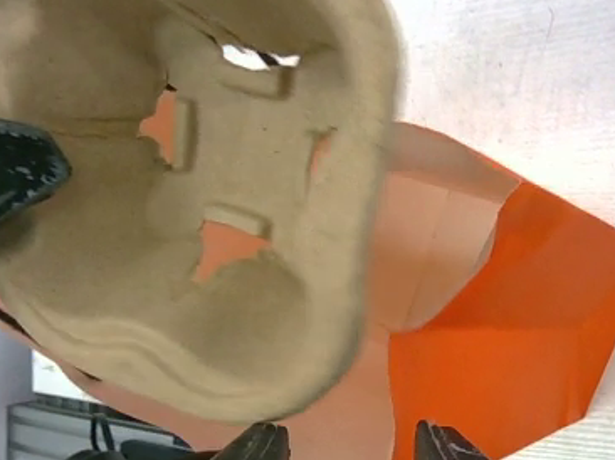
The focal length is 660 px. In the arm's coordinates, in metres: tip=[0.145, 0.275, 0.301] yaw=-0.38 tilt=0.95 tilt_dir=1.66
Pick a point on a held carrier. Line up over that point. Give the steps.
Held carrier: pixel (157, 148)
Going straight down, the gripper lands at: (590, 345)
Gap right in the picture ~ -0.056 m
Gap up in the picture ~ 0.064 m
Picture right, in the arm's axes = (cos(yaw), sin(yaw)) = (cos(-0.38), sin(-0.38)) = (0.929, -0.371)
Picture up, in the arm's axes = (-sin(yaw), cos(yaw)) = (0.371, 0.929)
Move = gap right * picture right + gap up * picture up = -0.056 * (0.929, -0.371) + 0.064 * (0.371, 0.929) = (-0.028, 0.080) m
Goal = tip + move = (0.145, 0.275) + (-0.028, 0.080) = (0.117, 0.355) m
Length of the move = sqrt((-0.028)**2 + 0.080**2) = 0.085 m
Lined up before moving (within 0.02 m)? 0.085 >= 0.02, so no
